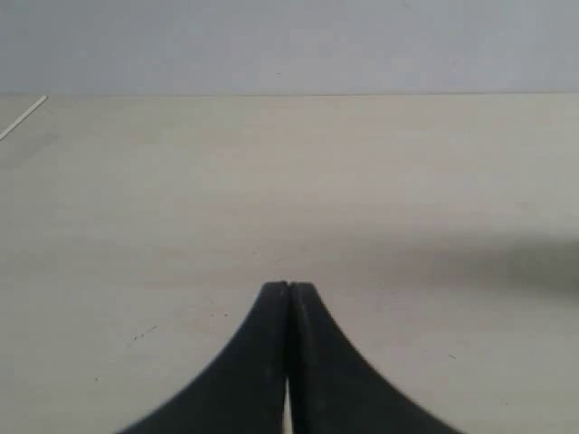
Find the distance between pixel (x=304, y=188) and the camera.
1. 23 cm 2. 95 cm 3. 11 cm 4. 47 cm
4
Tell me which of pixel (x=171, y=36) and pixel (x=400, y=178) sits nearer to the lens.
1. pixel (x=171, y=36) 2. pixel (x=400, y=178)
2
What's the camera's distance to pixel (x=365, y=211)?
1. 44 cm 2. 24 cm
1
Quick one: depth of pixel (x=518, y=211)?
1. 5 cm 2. 10 cm 3. 43 cm 4. 21 cm
3
Okay, pixel (x=66, y=116) versus pixel (x=322, y=171): which one's closer to the camera?
1. pixel (x=322, y=171) 2. pixel (x=66, y=116)
1
Estimate the true distance between pixel (x=171, y=36) and pixel (x=66, y=116).
1. 18 cm 2. 54 cm 3. 31 cm
1
So how far is pixel (x=304, y=188) from pixel (x=365, y=211)?
1. 4 cm 2. 7 cm
2
What distance separates pixel (x=400, y=178) from pixel (x=322, y=171)?
1. 8 cm 2. 17 cm
1
